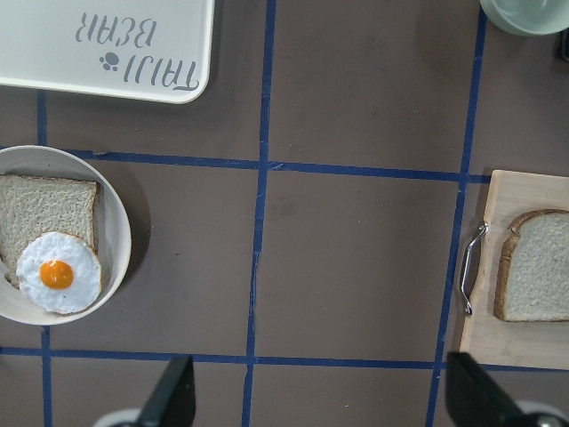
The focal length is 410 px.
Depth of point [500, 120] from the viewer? Somewhere near 483 mm.
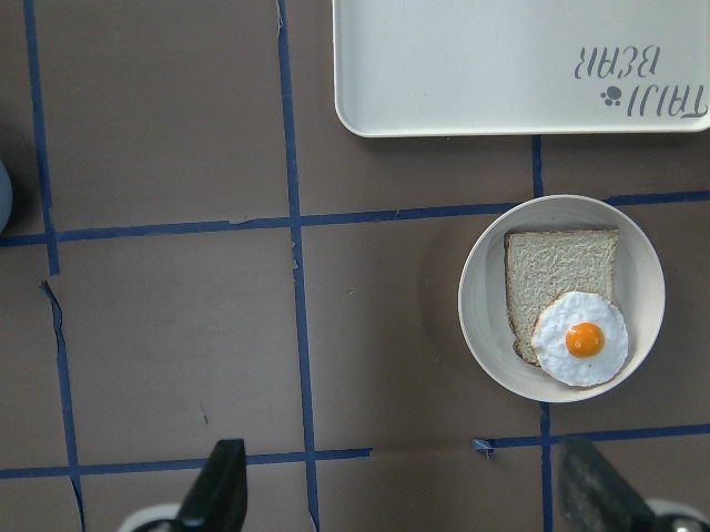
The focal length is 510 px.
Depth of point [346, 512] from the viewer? Somewhere near 530 mm.
